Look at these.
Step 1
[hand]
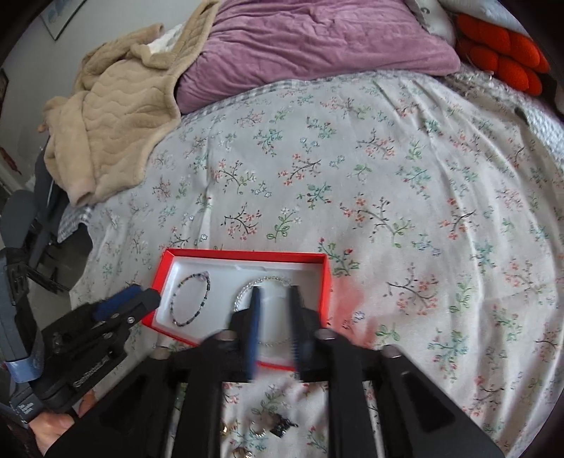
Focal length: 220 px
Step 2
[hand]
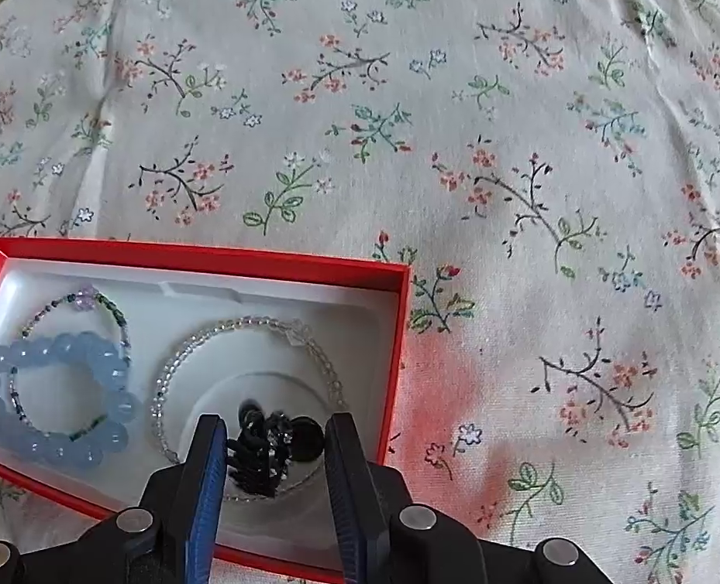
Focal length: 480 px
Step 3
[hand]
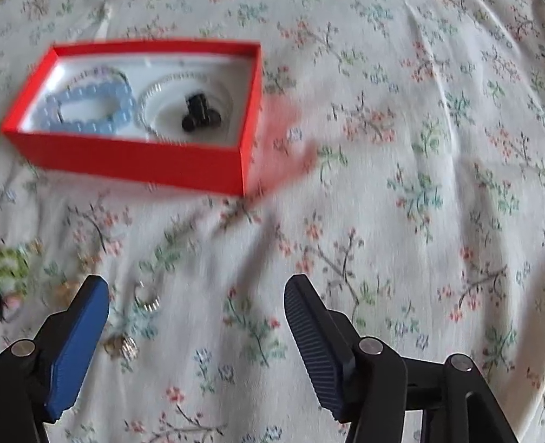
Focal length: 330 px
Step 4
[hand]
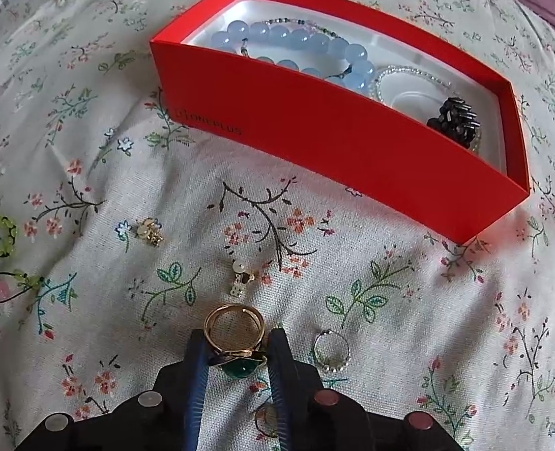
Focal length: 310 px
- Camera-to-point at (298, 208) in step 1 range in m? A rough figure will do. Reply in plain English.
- The camera is 0.26 m from the point at (298, 208) in step 1.
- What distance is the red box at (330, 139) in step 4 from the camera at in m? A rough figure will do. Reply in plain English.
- Maybe 0.13 m.
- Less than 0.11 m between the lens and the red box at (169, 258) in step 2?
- No
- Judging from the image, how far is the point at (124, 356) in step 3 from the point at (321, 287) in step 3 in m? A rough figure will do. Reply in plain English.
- approx 0.13 m
